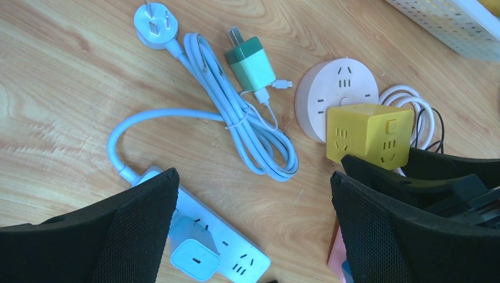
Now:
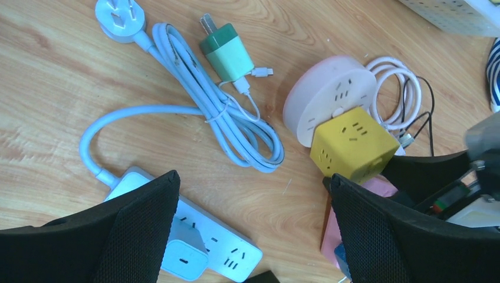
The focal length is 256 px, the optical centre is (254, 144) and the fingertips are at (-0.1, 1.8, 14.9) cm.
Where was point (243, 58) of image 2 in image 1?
[266, 70]
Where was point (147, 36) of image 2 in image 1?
[178, 44]
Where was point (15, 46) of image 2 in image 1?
[59, 47]
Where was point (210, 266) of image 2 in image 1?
[219, 270]
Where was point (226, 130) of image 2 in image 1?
[245, 137]
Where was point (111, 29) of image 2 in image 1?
[146, 36]
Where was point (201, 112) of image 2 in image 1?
[222, 119]
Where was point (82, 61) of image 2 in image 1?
[117, 64]
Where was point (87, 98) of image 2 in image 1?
[118, 98]
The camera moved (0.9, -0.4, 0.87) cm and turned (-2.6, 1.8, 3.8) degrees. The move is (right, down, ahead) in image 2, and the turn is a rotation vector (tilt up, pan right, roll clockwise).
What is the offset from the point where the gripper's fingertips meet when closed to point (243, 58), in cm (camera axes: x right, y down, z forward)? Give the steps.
In image 1: (266, 70)
Lens distortion: small
With the camera's turn undone = (266, 70) rotated by (2.6, -1.8, -3.8) degrees = (253, 57)
Shift in x = 253 - 243 = 10 px
Pixels from centre = 253 - 254 = -1 px
Depth = (focal length * move right - pixels from centre * move ahead) / shift = (256 * 0.9 - (-1) * 0.87) / 10 = (230.4 - (-0.87)) / 10 = 231.27 / 10 = 23.1 cm
Right of the camera = (x - centre x) * depth / focal length = (243 - 254) * 23.1 / 256 = -1.0 cm
Down from the camera = (y - centre y) * depth / focal length = (58 - 144) * 23.1 / 256 = -7.8 cm
From the fingertips = (right, down, depth) - fingertips = (-1.0, -7.8, 23.1) - (-0.1, 1.8, 14.9) = (-0.9, -9.6, 8.2) cm
Would closing now pinch that exact spot? no
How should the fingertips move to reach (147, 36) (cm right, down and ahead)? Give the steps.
In image 1: (178, 44)
Lens distortion: small
With the camera's turn undone = (178, 44) rotated by (2.6, -1.8, -3.8) degrees = (161, 35)
Shift in x = 161 - 147 = 14 px
Pixels from centre = 161 - 254 = -93 px
Depth = (focal length * move right - pixels from centre * move ahead) / shift = (256 * 0.9 - (-93) * 0.87) / 14 = (230.4 - (-80.91)) / 14 = 311.31 / 14 = 22.2 cm
Right of the camera = (x - centre x) * depth / focal length = (147 - 254) * 22.2 / 256 = -9.3 cm
Down from the camera = (y - centre y) * depth / focal length = (36 - 144) * 22.2 / 256 = -9.4 cm
From the fingertips = (right, down, depth) - fingertips = (-9.3, -9.4, 22.2) - (-0.1, 1.8, 14.9) = (-9.2, -11.2, 7.3) cm
Would closing now pinch that exact spot? no
